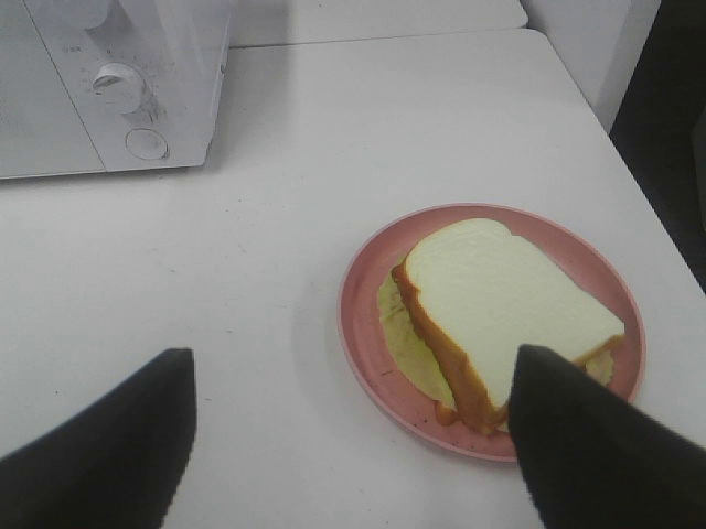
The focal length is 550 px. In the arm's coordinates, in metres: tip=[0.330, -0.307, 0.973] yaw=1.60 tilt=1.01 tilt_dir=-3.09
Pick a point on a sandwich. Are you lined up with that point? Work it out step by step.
Sandwich: pixel (502, 314)
Going straight down, the gripper lands: below the picture
Gap right in the picture ≈ 0.095 m
Gap up in the picture ≈ 0.128 m
Picture right, in the arm's axes = (cos(yaw), sin(yaw)) = (cos(1.60), sin(1.60)) = (-0.029, 1.000)
Picture up, in the arm's axes = (-sin(yaw), cos(yaw)) = (-1.000, -0.029)
Move = gap right * picture right + gap up * picture up = 0.095 * (-0.029, 1.000) + 0.128 * (-1.000, -0.029) = (-0.131, 0.091) m
New position = tip + move = (0.330, -0.307) + (-0.131, 0.091) = (0.199, -0.216) m
Length of the move = sqrt((-0.131)^2 + 0.091^2) = 0.160 m
Lined up (within 0.02 m)? 0.160 >= 0.02, so no
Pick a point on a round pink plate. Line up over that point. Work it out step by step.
Round pink plate: pixel (370, 277)
Going straight down, the gripper lands: below the picture
Gap right in the picture ≈ 0.011 m
Gap up in the picture ≈ 0.187 m
Picture right, in the arm's axes = (cos(yaw), sin(yaw)) = (cos(1.60), sin(1.60)) = (-0.029, 1.000)
Picture up, in the arm's axes = (-sin(yaw), cos(yaw)) = (-1.000, -0.029)
Move = gap right * picture right + gap up * picture up = 0.011 * (-0.029, 1.000) + 0.187 * (-1.000, -0.029) = (-0.187, 0.006) m
New position = tip + move = (0.330, -0.307) + (-0.187, 0.006) = (0.143, -0.301) m
Length of the move = sqrt((-0.187)^2 + 0.006^2) = 0.187 m
Lined up to begin with (within 0.02 m)? 0.187 >= 0.02, so no
